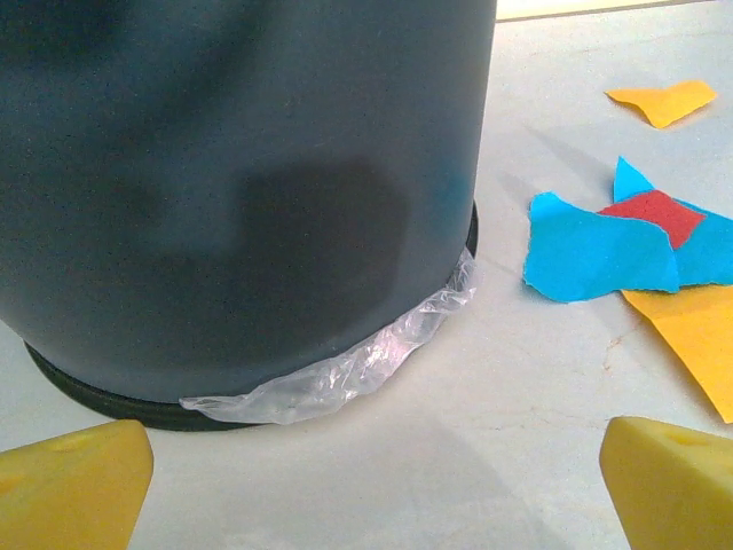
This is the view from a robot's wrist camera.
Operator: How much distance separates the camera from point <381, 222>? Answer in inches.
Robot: 5.0 in
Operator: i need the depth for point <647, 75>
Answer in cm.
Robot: 31.7 cm
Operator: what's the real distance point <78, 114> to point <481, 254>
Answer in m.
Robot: 0.174 m
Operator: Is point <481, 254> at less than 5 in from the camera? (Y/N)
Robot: N
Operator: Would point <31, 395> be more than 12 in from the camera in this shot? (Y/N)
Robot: N
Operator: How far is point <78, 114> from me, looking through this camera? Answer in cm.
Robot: 7.9 cm
